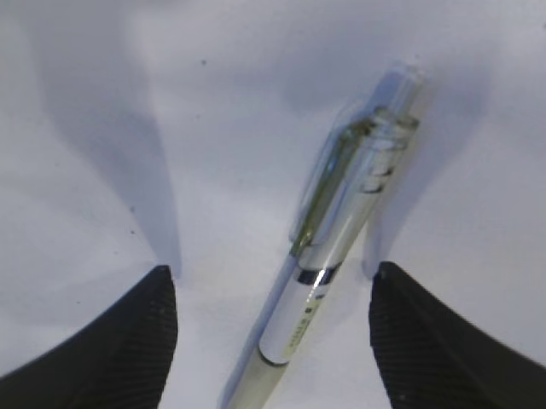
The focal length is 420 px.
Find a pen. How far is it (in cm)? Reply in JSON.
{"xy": [363, 151], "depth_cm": 10.1}
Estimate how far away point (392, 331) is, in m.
0.101
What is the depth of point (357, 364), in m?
0.147
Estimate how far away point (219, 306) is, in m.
0.135
